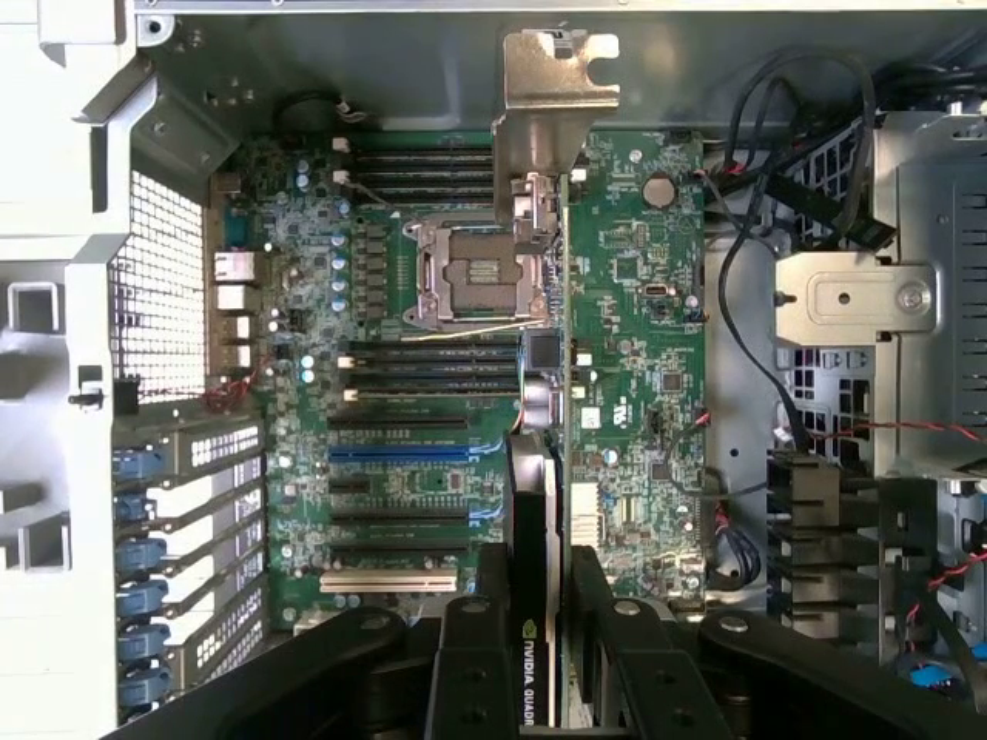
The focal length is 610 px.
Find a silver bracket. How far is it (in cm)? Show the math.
Location: (841, 299)
Opposite edges: (778, 299), (936, 299)
Apparent size = 936 - 778 = 158 px
Physical size ≈ 8.4 cm
Depth = focal length · physical size / apparent size = 610 · 8.4 / 158 = 32.4 cm
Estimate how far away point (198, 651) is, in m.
0.300
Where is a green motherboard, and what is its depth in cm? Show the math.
Location: (389, 409)
Opposite edges: (258, 384), (703, 362)
Apparent size = √((703 - 258)² + (384 - 362)²) = 446 px
Physical size ≈ 28.7 cm
Depth = focal length · physical size / apparent size = 610 · 28.7 / 446 = 39.3 cm
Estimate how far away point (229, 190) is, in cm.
37.1
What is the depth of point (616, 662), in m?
0.091
